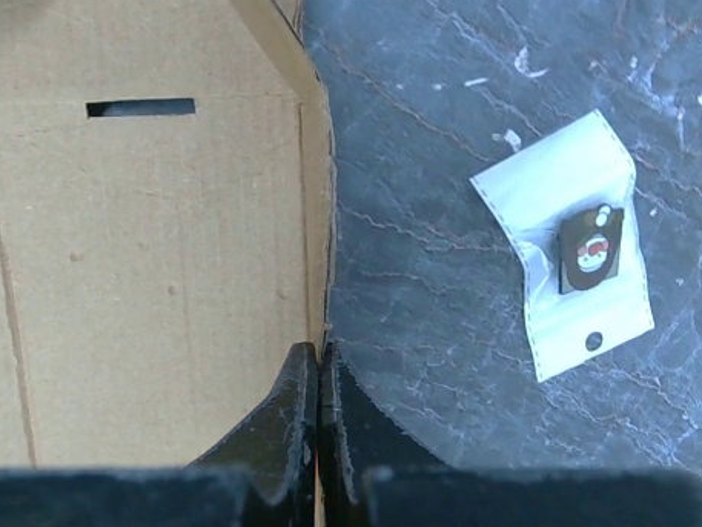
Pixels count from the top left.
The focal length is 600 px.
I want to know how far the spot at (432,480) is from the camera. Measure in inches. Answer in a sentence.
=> From the viewpoint of this photo, the spot at (432,480) is 1.5 inches away.
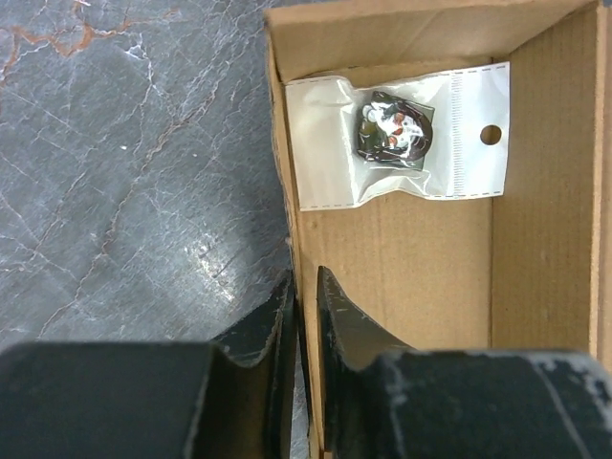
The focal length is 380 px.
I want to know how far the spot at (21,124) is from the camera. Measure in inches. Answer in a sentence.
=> From the viewpoint of this photo, the spot at (21,124) is 5.9 inches away.
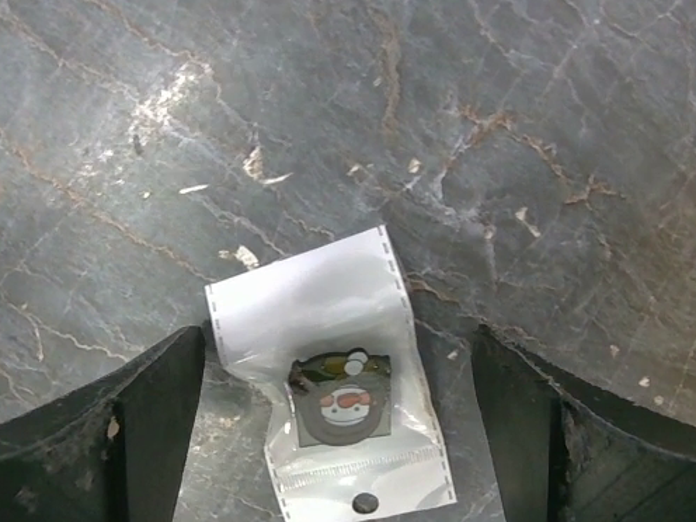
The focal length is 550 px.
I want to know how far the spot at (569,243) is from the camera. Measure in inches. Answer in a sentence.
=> From the viewpoint of this photo, the spot at (569,243) is 5.8 inches away.
